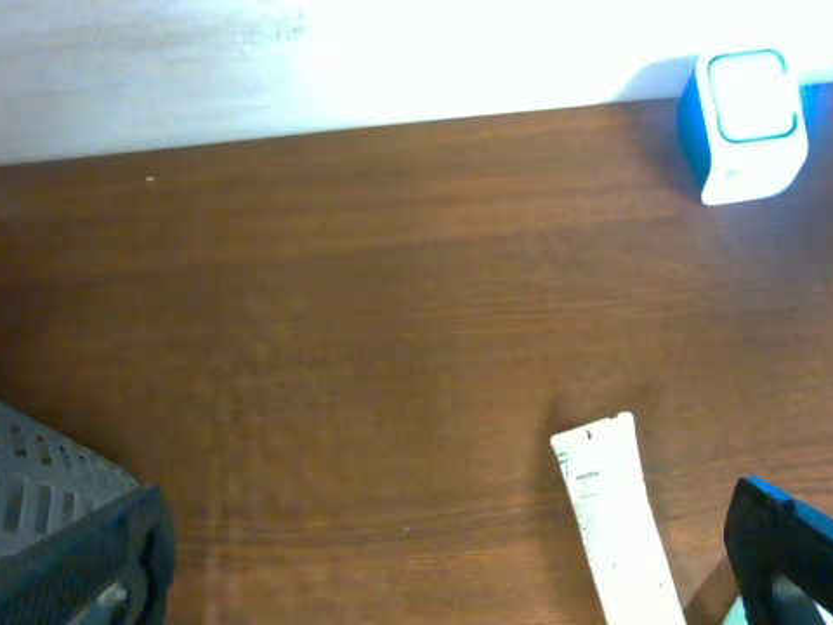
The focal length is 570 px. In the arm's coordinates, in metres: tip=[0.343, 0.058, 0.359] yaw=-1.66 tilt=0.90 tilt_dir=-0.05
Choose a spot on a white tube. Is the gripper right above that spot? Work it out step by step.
White tube: pixel (596, 448)
Going straight down, the gripper lands at: (474, 564)
Gap right in the image ≈ 0.096 m
Gap up in the image ≈ 0.083 m
Image right, in the arm's axes = (cos(yaw), sin(yaw)) = (cos(-1.66), sin(-1.66)) = (-0.089, -0.996)
Image up, in the arm's axes = (-sin(yaw), cos(yaw)) = (0.996, -0.089)
Move = gap right * image right + gap up * image up = 0.096 * (-0.089, -0.996) + 0.083 * (0.996, -0.089) = (0.074, -0.103) m
Goal = tip + move = (0.343, 0.058) + (0.074, -0.103) = (0.417, -0.045) m
Length of the move = sqrt(0.074^2 + (-0.103)^2) = 0.127 m
Lined up (within 0.02 m)? 0.127 >= 0.02, so no
